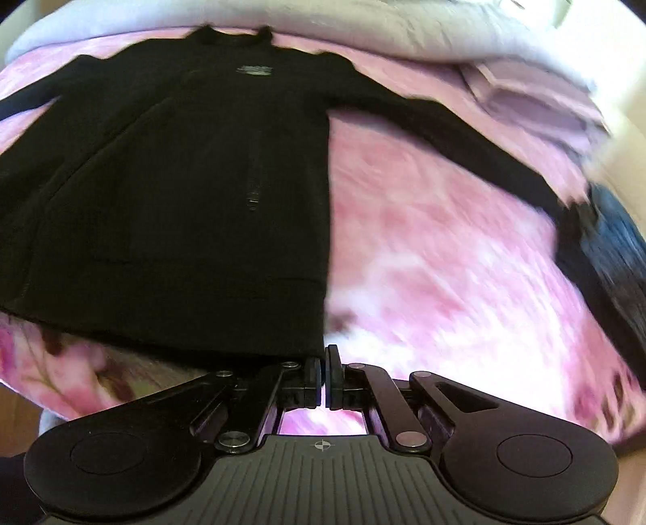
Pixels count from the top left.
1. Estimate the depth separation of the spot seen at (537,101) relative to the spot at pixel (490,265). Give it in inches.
7.9 inches.
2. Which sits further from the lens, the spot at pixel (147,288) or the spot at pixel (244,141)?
The spot at pixel (244,141).
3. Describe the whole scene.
A black long-sleeved top is spread out on a bed with a pink and white floral cover, with its lower edge near a black gripper. Some dark blue fabric lies near the end of one sleeve on the right. Behind the top are a long pale roll of bedding and a folded pale purple item.
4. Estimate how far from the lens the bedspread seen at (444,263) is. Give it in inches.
11.6 inches.
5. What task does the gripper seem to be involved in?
It seems to be handling or folding a long-sleeved top laid out on a bed.
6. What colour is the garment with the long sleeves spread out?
Black
